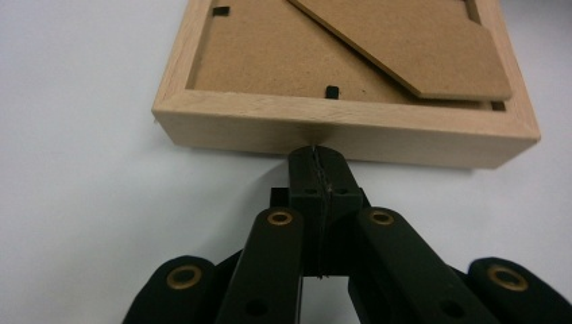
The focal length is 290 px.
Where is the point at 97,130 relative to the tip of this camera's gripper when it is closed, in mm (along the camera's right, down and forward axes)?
(-90, -21, 11)

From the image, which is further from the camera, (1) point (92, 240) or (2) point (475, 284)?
(1) point (92, 240)

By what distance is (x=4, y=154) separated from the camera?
0.12m

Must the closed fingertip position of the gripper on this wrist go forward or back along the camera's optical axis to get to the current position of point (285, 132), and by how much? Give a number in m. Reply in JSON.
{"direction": "back", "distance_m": 0.027}

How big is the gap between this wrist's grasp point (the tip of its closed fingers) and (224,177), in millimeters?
34

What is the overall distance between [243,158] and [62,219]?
71mm

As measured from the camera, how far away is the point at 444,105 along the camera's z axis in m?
0.09

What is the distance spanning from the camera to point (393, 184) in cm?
11.3

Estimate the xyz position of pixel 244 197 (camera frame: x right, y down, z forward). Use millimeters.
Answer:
(-16, 13, 111)

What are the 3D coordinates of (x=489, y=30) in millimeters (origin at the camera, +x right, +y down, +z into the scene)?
(68, -44, 97)

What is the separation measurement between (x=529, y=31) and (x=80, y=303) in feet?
0.75

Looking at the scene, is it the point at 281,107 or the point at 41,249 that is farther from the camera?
the point at 41,249

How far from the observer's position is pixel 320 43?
0.10 metres

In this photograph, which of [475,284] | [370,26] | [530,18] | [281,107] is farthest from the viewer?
[530,18]

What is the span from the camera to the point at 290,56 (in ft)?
0.33

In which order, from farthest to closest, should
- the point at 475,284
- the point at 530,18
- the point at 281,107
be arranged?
the point at 530,18 > the point at 281,107 > the point at 475,284

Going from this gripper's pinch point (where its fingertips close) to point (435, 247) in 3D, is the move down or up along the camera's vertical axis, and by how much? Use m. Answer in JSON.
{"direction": "down", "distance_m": 0.023}

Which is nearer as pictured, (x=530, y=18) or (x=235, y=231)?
(x=235, y=231)

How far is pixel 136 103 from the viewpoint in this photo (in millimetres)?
130

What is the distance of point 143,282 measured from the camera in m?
0.10

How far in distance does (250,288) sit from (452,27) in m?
0.10

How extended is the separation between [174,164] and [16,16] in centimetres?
13.0

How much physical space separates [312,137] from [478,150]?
0.05m

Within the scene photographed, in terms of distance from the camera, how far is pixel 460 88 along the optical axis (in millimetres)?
85

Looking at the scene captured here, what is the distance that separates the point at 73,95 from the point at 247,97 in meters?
0.10

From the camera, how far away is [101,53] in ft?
0.47

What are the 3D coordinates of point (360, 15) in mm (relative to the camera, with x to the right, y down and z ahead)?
(27, -54, 106)
